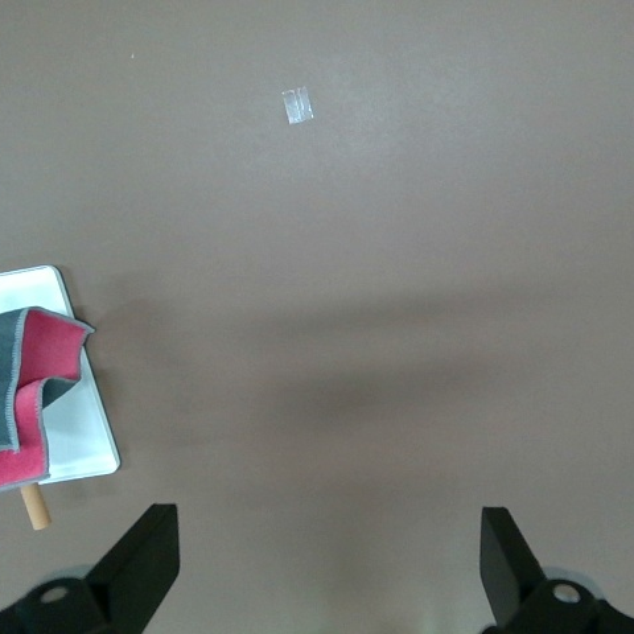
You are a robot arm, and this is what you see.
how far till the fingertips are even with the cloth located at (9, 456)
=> About 28.9cm along the axis.
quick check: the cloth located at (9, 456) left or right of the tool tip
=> Confirmed: left.
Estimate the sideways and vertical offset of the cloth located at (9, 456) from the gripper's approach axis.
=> You'd move 31.2cm to the left and 8.5cm down.
